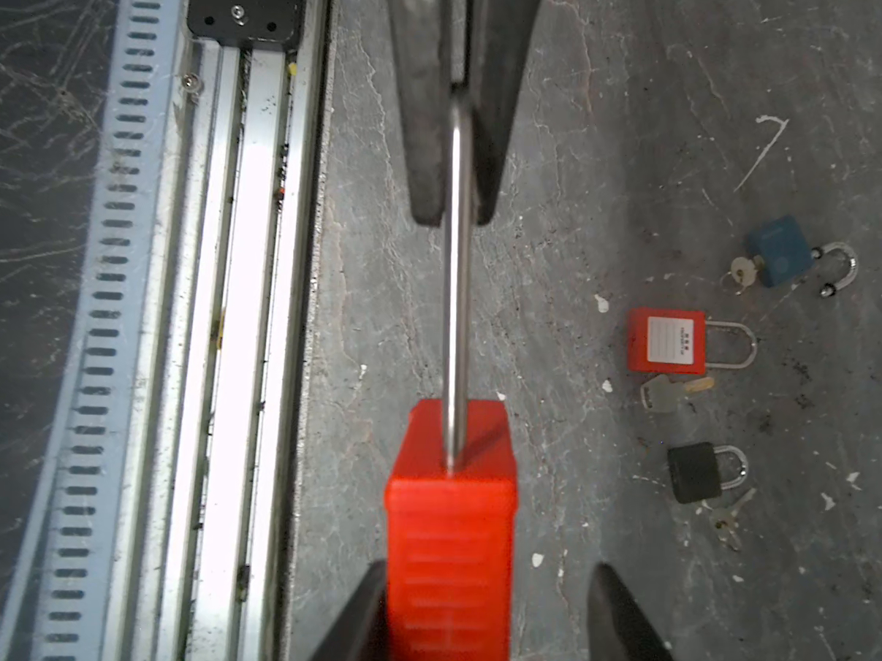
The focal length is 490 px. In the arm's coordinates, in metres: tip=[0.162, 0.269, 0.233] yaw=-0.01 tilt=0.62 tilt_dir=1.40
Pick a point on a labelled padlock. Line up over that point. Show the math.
Labelled padlock: at (696, 481)
Spot straight below the gripper: (487, 584)
Gap right in the picture ≈ 0.160 m
Gap up in the picture ≈ -0.026 m (measured parallel to the ground, though from here the point appears above the landing spot)
Picture right, in the arm's axes = (cos(yaw), sin(yaw)) = (cos(-0.01), sin(-0.01)) = (1.000, -0.010)
Picture up, in the arm's axes = (-sin(yaw), cos(yaw)) = (0.010, 1.000)
Move = gap right × picture right + gap up × picture up = 0.160 × (1.000, -0.010) + (-0.026) × (0.010, 1.000) = (0.160, -0.028) m
Goal = tip + move = (0.162, 0.269) + (0.160, -0.028) = (0.322, 0.241) m
Length of the move = √(0.160² + (-0.028)²) = 0.162 m
Lined up already (within 0.02 m)? 0.162 ≥ 0.02, so no
